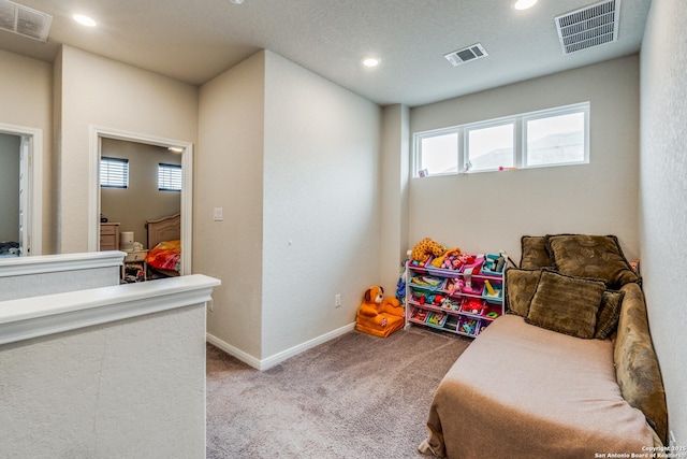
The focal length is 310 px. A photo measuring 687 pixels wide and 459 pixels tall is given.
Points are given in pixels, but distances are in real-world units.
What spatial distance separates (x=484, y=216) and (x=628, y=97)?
1547 mm

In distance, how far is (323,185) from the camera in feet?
10.5

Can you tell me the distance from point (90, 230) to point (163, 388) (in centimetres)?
236

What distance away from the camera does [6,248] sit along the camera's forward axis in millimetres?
3896

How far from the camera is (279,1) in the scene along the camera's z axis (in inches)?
80.5

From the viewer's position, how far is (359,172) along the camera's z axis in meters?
3.64

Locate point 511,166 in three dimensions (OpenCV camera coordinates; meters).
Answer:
(1.81, -0.68, 3.37)

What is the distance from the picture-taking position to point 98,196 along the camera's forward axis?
9.20ft

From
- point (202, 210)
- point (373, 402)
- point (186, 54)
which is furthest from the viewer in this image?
point (202, 210)

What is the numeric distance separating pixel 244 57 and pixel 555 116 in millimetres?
3063

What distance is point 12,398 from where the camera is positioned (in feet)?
2.73

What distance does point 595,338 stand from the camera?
222 cm

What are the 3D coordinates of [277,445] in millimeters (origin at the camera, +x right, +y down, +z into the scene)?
(-372, 1217, 1766)

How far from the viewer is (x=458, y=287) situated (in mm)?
3264

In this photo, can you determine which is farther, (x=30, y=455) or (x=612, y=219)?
(x=612, y=219)

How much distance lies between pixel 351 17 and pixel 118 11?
1.61 metres

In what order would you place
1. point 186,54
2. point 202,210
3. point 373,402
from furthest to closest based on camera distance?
point 202,210, point 186,54, point 373,402

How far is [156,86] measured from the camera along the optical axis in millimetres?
3113

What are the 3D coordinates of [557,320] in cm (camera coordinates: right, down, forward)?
(162, 69, 236)

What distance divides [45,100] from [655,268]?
479cm

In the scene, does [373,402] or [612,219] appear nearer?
[373,402]

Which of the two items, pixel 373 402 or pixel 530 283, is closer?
pixel 373 402

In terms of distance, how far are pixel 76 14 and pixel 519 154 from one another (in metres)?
3.97
